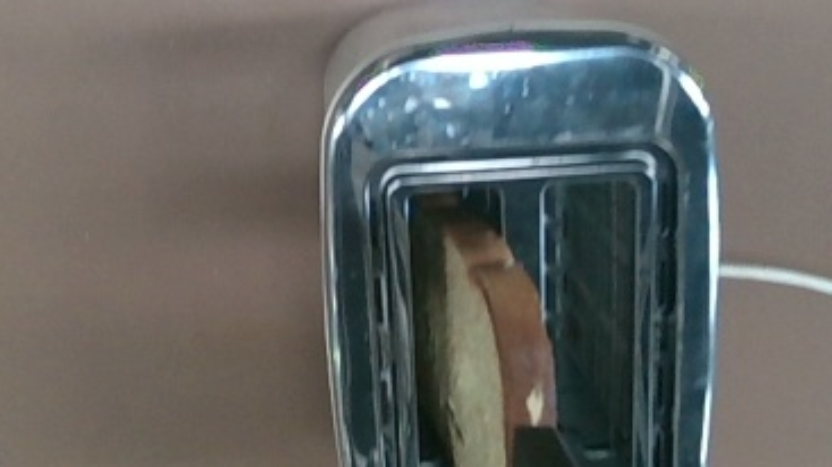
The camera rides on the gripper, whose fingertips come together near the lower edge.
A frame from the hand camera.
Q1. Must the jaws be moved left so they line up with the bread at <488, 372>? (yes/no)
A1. No

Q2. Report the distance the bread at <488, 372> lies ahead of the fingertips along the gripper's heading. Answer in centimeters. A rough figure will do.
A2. About 14 centimeters along the axis.

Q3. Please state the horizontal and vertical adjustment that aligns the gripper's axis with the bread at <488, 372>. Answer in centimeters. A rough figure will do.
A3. It's 7 centimeters to the right and 5 centimeters down.

